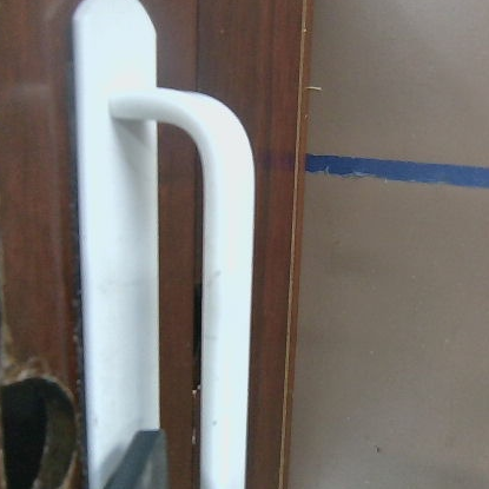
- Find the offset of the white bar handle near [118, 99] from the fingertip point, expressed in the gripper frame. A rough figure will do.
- Left 0.05 m / up 0.09 m / back 0.03 m
